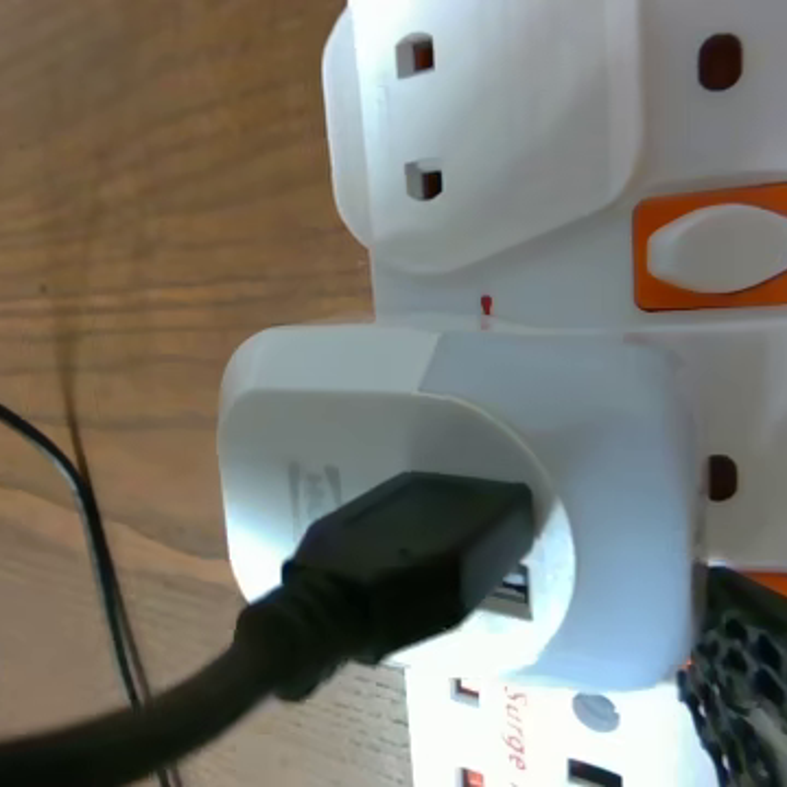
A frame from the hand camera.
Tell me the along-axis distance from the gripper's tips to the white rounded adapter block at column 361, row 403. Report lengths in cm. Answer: 0.9cm.
